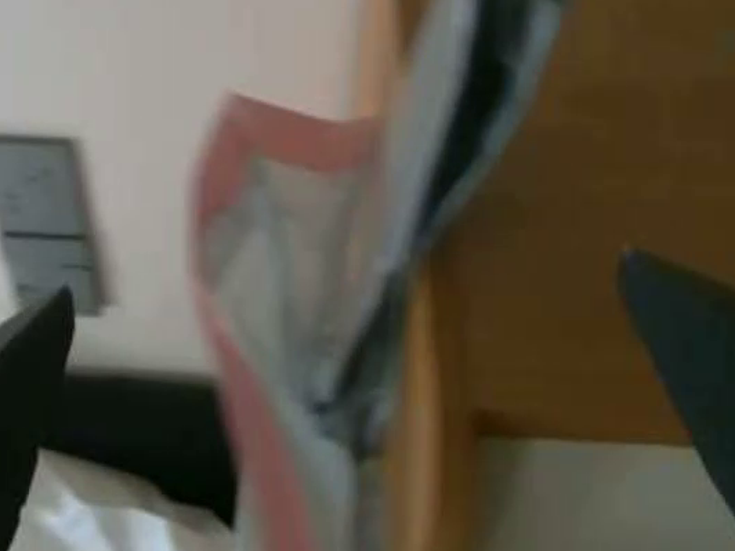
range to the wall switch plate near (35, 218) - 60.0 cm.
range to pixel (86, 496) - 67.9 cm.
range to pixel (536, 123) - 28.4 cm.
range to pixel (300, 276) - 30.2 cm.
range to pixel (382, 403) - 27.1 cm.
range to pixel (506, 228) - 25.0 cm.
